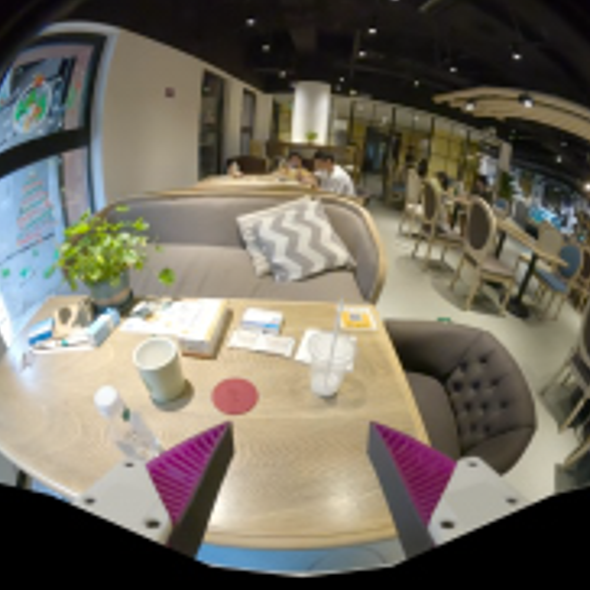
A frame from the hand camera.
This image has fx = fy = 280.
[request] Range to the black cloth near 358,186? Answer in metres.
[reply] not in view
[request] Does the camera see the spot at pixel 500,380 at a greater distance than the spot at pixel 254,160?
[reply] no
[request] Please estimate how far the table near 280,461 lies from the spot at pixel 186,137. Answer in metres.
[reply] 3.49
